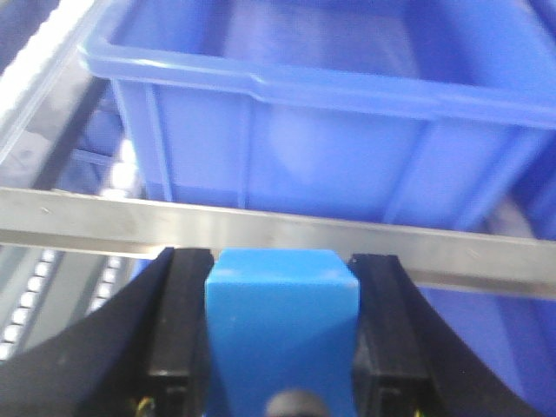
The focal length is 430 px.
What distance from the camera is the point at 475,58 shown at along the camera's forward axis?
45.6 cm

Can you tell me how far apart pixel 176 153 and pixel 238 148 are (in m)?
0.054

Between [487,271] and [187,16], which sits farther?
[187,16]

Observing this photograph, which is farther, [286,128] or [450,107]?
[286,128]

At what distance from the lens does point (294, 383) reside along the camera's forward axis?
0.331ft

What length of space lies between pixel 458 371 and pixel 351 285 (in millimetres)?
27

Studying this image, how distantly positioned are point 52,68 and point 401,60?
1.557ft

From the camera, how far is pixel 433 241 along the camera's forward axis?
0.410 metres

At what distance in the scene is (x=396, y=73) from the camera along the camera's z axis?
606 millimetres

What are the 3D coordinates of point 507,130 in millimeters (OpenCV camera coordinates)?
(182, -44, 326)

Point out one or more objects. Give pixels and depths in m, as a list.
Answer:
- solid blue block (282, 322): 0.096 m

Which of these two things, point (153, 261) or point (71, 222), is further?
point (71, 222)

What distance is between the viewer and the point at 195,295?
97mm

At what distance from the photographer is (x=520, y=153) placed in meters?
0.336

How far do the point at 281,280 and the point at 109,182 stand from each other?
0.399 metres

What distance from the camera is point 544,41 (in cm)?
35.1

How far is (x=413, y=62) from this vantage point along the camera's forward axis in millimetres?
623

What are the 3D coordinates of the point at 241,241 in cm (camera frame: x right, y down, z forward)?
(-2.6, 5.2, 42.2)
